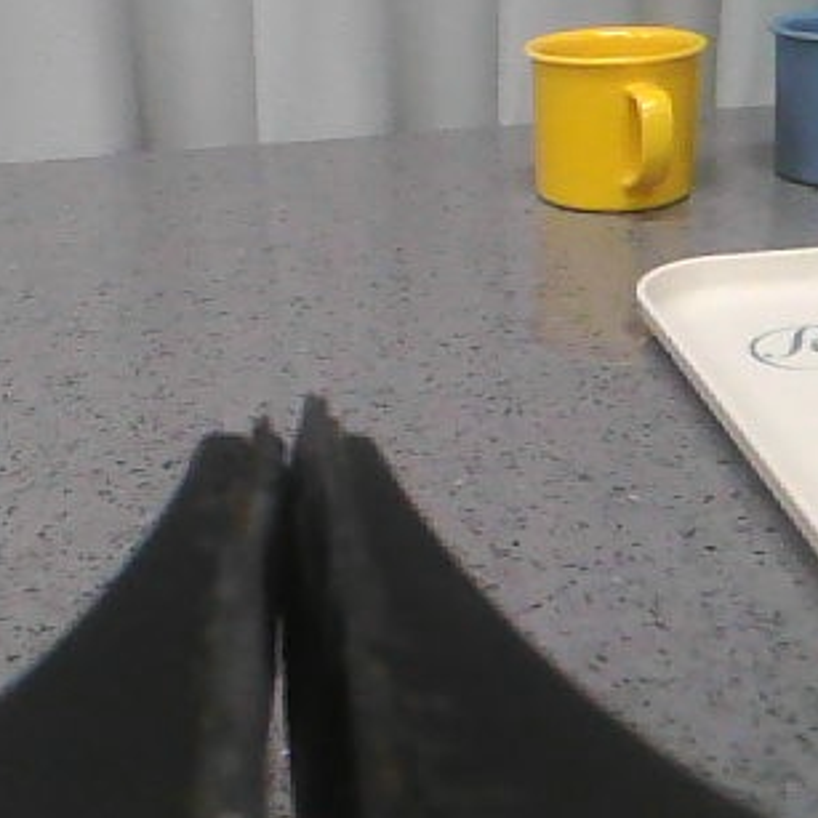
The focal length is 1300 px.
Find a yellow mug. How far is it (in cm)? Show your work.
Location: (619, 83)
Edges: (536, 117), (696, 117)
Size in pixels = 696 - 536 = 160 px
Real size ≈ 6.6 cm
Depth = focal length * real size / size in pixels = 1300 * 6.6 / 160 = 53.6 cm
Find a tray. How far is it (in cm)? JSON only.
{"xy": [784, 337], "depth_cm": 41.3}
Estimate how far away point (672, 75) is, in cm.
53.2
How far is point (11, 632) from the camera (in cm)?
29.3
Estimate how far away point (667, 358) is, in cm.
40.9
